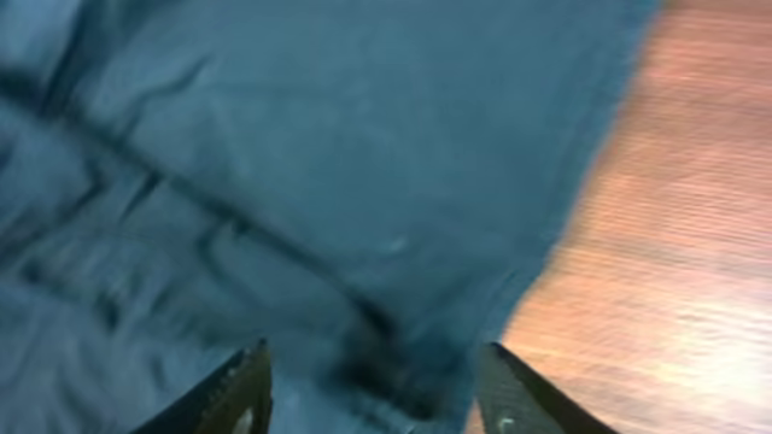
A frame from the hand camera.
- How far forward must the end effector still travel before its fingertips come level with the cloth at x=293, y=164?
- 9.7cm
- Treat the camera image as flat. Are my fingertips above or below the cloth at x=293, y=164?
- Below
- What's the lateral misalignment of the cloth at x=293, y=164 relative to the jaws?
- Left: 4.0cm
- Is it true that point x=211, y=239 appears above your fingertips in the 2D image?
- Yes
